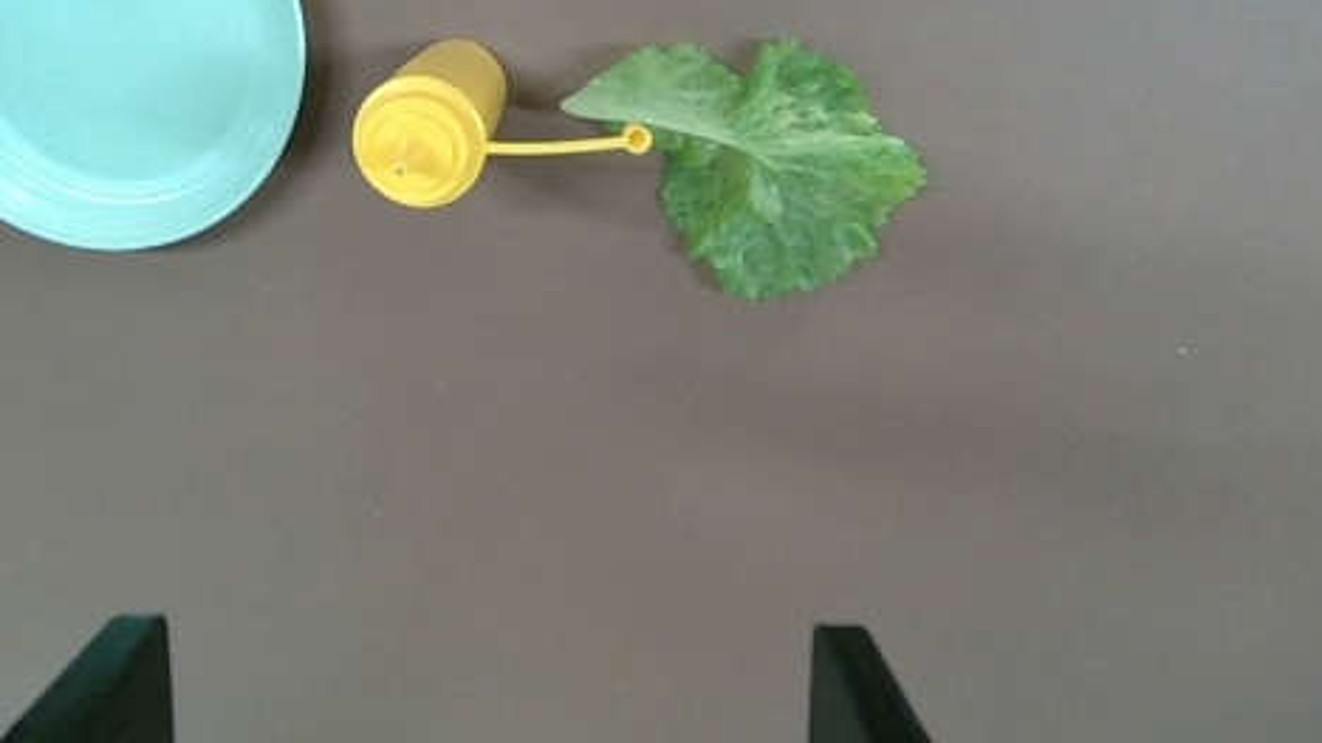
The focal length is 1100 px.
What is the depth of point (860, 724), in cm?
12.1
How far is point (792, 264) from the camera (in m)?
0.533
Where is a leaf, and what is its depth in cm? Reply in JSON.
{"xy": [786, 176], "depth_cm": 51.3}
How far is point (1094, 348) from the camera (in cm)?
55.4
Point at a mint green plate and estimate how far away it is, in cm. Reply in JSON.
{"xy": [91, 49], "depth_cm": 51.5}
